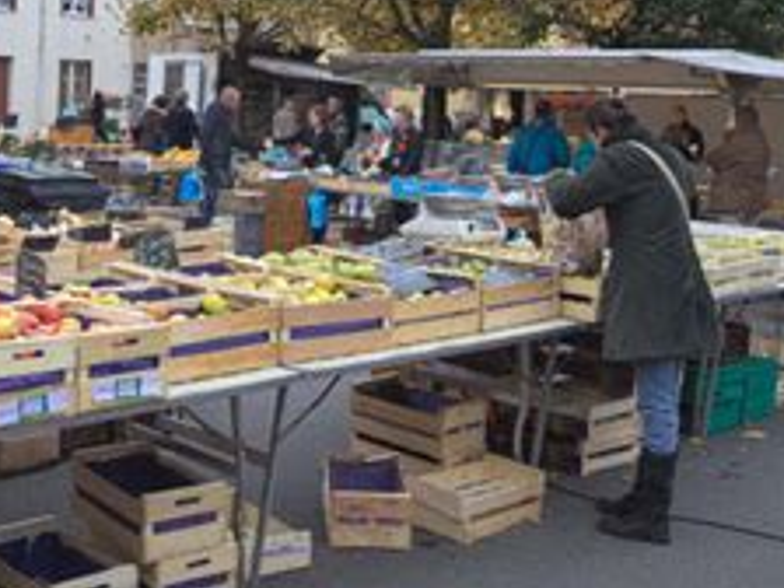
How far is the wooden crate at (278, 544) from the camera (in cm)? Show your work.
Endpoints: (245, 504), (245, 577)
Physical span ≈ 28.1 cm
Apparent span = 577 − 504 = 73 px
Focal length ≈ 1250 px
Distance from the camera = focal length × physical span ÷ apparent span = 1250 × 28.1 ÷ 73 = 481.2 cm
